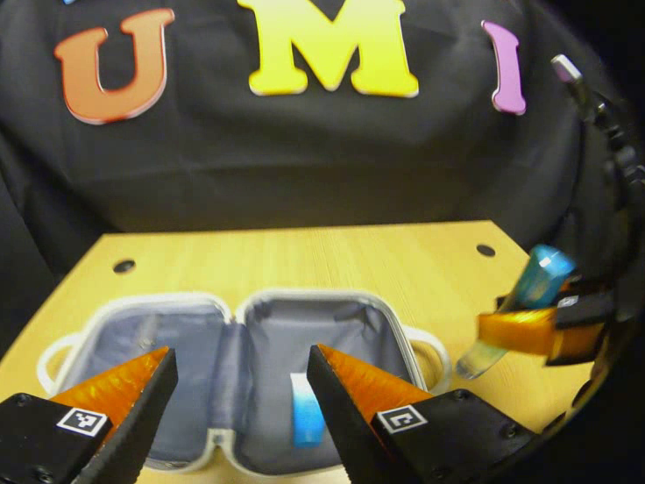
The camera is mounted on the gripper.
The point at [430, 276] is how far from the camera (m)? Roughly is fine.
About 0.54 m
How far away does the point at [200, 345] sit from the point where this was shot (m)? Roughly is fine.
About 0.31 m
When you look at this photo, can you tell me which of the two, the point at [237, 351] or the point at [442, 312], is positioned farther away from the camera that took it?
The point at [442, 312]
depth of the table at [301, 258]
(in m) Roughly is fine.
About 0.56 m
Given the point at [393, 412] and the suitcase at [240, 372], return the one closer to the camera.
The point at [393, 412]
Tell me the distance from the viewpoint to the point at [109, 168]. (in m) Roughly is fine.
About 0.46 m
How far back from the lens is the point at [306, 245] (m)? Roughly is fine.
About 0.60 m
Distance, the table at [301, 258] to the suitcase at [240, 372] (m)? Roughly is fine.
About 0.32 m
